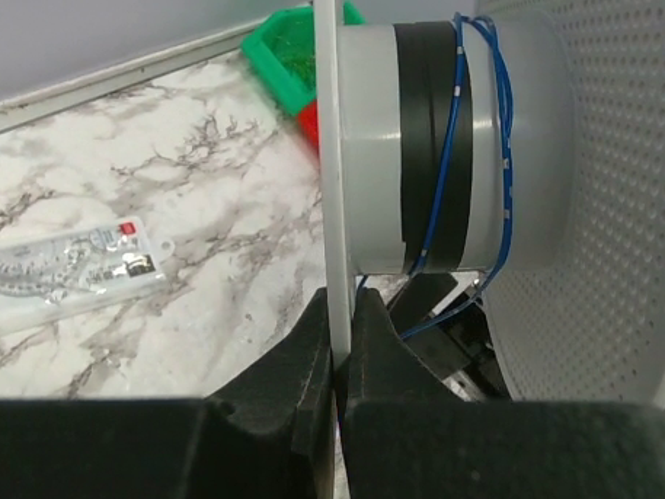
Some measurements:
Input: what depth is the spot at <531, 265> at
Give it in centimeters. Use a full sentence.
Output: The spot at <531, 265> appears at a camera distance of 16.8 cm.
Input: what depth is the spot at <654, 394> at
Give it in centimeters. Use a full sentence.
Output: The spot at <654, 394> appears at a camera distance of 11.3 cm.
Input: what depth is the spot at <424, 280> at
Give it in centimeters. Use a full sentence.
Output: The spot at <424, 280> appears at a camera distance of 30.9 cm.
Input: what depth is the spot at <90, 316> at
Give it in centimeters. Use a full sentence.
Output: The spot at <90, 316> appears at a camera distance of 52.4 cm.
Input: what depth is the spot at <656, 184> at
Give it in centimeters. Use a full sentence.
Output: The spot at <656, 184> appears at a camera distance of 11.2 cm.
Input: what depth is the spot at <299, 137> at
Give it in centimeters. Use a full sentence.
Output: The spot at <299, 137> appears at a camera distance of 75.3 cm.
